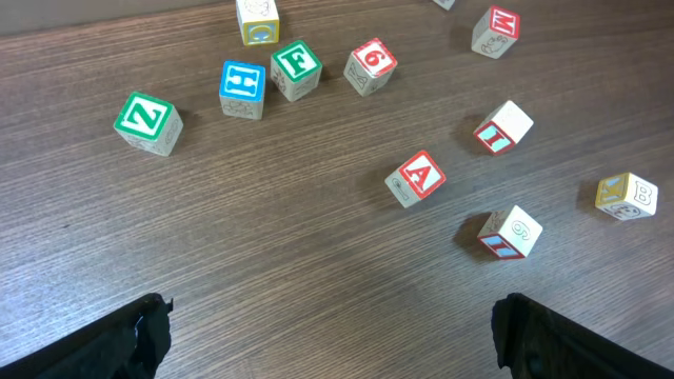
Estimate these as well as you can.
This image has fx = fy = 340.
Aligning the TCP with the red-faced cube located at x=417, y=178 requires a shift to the right.
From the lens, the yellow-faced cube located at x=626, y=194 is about 29 cm away.
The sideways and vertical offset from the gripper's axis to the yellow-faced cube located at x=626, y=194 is 25 cm to the right and 6 cm down.
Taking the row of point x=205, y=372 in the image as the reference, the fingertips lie above it.
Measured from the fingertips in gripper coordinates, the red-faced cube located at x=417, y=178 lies 6 cm to the right, 3 cm down and 16 cm forward.
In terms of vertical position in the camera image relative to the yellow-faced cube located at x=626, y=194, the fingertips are further down.
